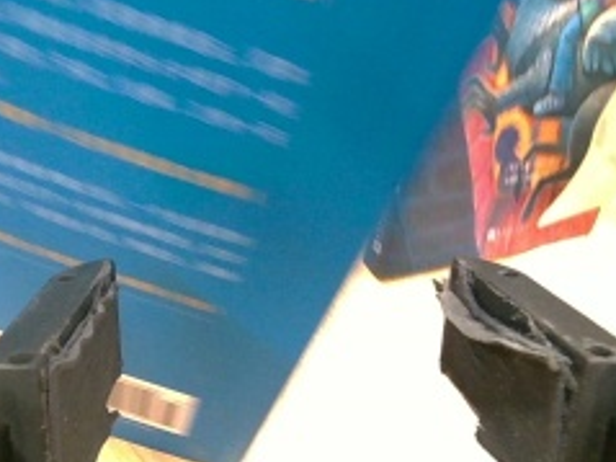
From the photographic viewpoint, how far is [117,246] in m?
0.127

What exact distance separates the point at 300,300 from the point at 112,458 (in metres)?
0.100

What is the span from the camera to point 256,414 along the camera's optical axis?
0.519 ft

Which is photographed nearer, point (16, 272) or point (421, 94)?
point (421, 94)

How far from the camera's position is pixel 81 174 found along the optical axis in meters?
0.116

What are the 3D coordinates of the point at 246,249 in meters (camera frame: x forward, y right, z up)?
(0.121, -0.014, -0.004)

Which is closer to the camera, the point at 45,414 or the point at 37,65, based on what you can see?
the point at 45,414

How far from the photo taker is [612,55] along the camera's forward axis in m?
0.293

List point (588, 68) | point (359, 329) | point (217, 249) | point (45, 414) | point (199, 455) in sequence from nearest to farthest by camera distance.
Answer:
point (45, 414), point (217, 249), point (199, 455), point (359, 329), point (588, 68)

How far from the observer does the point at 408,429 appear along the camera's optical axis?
0.223 m

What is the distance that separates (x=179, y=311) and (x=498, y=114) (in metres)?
0.187

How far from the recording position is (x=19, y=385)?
0.061 m

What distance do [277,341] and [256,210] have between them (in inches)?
1.53

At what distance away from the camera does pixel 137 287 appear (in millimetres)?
134

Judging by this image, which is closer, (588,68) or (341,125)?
(341,125)

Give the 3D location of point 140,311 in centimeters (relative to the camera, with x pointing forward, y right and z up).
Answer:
(13.9, -4.3, -2.1)

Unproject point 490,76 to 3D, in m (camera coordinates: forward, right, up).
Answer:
(0.251, 0.076, 0.065)

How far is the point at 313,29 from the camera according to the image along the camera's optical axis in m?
0.092

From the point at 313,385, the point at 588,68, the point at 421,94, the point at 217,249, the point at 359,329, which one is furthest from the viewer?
the point at 588,68

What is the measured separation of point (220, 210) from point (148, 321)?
44mm

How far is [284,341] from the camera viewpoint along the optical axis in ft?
0.449

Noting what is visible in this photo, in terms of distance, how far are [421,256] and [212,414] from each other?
0.493 ft

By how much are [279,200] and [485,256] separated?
22.1cm
